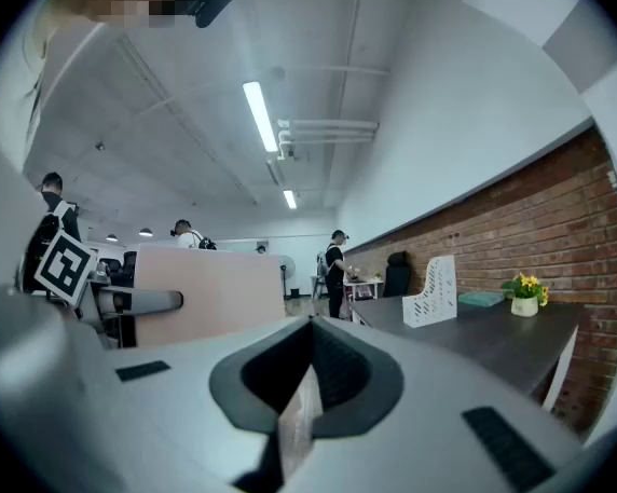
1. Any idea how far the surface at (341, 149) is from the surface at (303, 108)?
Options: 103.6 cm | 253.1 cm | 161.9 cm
103.6 cm
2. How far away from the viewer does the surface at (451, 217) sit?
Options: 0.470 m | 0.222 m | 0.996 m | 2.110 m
0.996 m
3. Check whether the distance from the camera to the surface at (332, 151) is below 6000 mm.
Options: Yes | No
Yes
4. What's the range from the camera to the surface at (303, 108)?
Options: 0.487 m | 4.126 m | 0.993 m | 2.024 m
2.024 m
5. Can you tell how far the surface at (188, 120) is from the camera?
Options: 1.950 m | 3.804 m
1.950 m
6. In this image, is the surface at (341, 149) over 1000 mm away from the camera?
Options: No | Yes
Yes
